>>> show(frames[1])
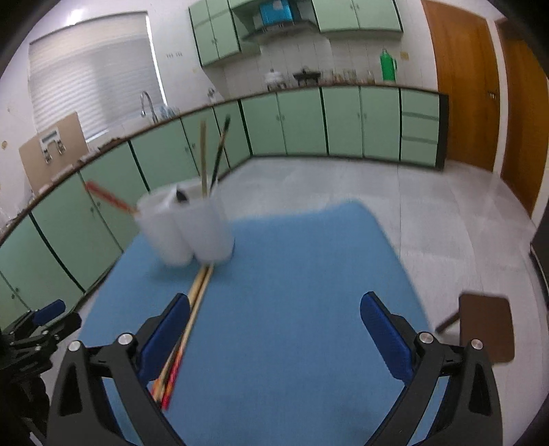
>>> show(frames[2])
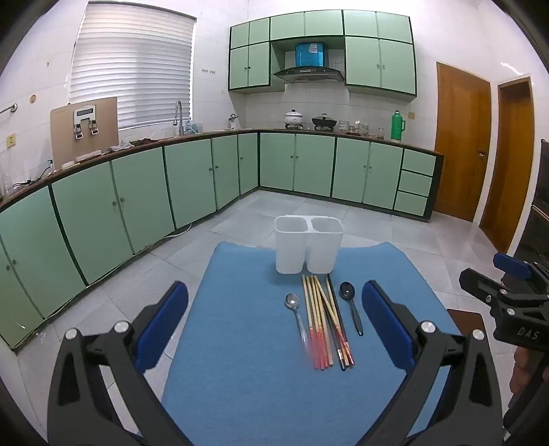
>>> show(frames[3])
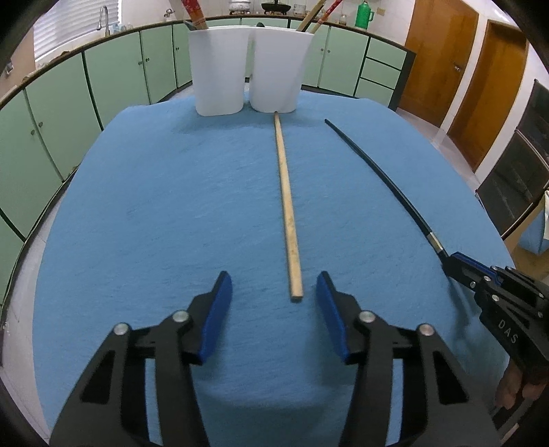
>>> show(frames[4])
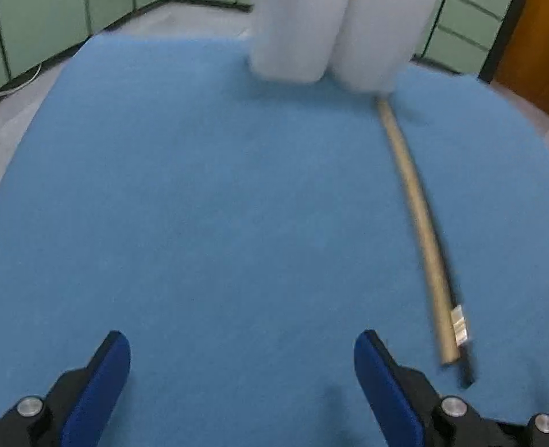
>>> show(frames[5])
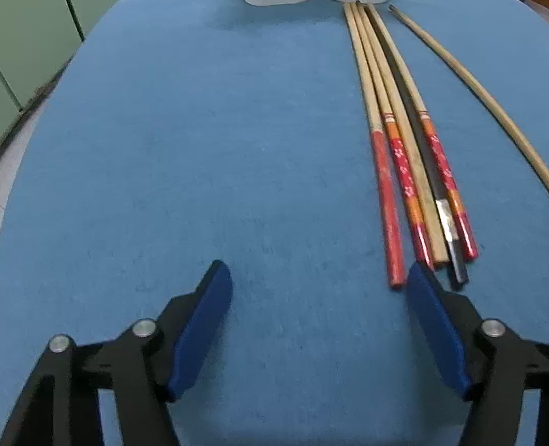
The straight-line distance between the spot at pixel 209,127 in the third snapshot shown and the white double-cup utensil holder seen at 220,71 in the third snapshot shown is 71 millimeters.
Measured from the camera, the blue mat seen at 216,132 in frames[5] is 162 millimeters away.
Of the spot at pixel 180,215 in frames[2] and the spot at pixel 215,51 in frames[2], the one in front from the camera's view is the spot at pixel 180,215 in frames[2].
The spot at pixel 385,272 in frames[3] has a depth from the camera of 134 millimeters.
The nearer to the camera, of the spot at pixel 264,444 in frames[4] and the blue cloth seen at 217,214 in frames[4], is the spot at pixel 264,444 in frames[4].
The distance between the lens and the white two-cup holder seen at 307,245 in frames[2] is 463 millimeters.
